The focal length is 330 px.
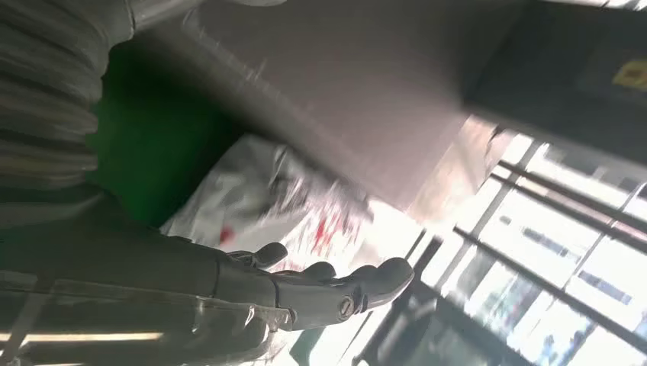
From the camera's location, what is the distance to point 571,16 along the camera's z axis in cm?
27.4

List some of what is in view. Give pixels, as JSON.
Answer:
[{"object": "package", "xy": [260, 199]}]

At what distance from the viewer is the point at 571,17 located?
0.27 meters

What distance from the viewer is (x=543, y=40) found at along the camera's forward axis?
0.28 m
